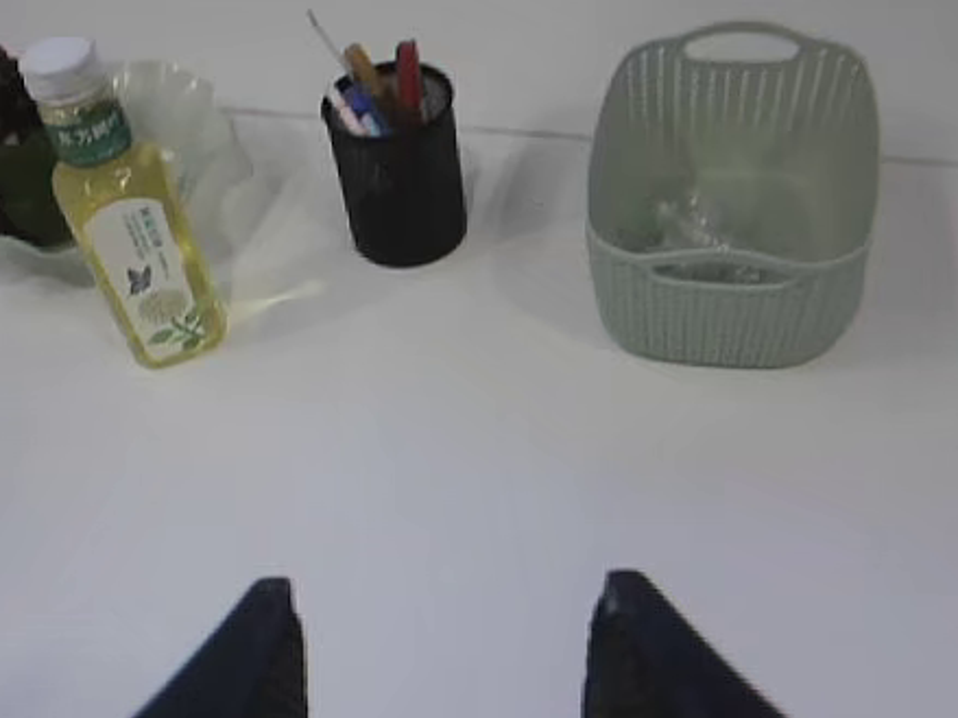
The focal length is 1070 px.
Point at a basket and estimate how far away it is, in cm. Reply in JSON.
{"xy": [734, 169], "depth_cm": 72.0}
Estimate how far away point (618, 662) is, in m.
0.101
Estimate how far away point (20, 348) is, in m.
0.701
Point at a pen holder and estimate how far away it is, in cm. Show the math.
Position in the image: (398, 180)
Edge pixels: (342, 186), (456, 156)
Apparent size = sqrt((456 - 342)^2 + (186 - 156)^2) = 118 px
Physical size ≈ 7.4 cm
Distance from the camera = focal length * physical size / apparent size = 1070 * 7.4 / 118 = 67.1 cm
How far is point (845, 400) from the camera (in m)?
0.586
